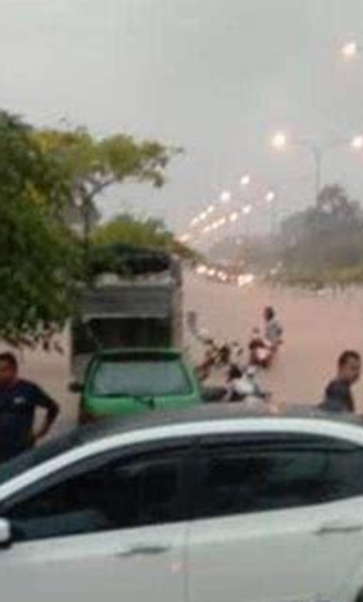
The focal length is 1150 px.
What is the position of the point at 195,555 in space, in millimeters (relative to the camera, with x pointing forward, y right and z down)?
(5192, 64, 1160)

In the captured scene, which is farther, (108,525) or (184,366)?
(184,366)

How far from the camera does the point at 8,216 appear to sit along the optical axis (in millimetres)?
11834

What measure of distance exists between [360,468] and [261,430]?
52 cm

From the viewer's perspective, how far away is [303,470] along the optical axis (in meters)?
5.45

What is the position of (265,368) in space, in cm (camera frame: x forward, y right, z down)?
(2496, 182, 146)

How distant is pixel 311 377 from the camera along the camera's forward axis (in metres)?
25.2

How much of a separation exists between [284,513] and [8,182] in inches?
295

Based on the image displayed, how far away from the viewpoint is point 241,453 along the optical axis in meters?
5.42

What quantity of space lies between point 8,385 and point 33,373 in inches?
755

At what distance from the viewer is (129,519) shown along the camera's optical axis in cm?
529

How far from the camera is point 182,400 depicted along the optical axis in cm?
1379

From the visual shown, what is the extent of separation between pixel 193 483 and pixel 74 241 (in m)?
9.25

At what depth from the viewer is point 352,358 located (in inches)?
399

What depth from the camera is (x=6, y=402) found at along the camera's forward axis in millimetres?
9907

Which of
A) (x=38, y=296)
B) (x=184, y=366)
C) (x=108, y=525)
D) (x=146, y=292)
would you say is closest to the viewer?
(x=108, y=525)

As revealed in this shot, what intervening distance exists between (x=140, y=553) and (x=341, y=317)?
43139mm

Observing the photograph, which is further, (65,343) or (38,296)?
(65,343)

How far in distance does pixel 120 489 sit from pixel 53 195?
341 inches

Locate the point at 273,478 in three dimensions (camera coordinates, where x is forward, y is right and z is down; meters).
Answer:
(5.41, 0.43, 0.84)

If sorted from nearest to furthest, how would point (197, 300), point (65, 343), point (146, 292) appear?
point (146, 292)
point (65, 343)
point (197, 300)

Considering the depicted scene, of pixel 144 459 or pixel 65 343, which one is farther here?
pixel 65 343

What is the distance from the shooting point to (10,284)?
11.9m
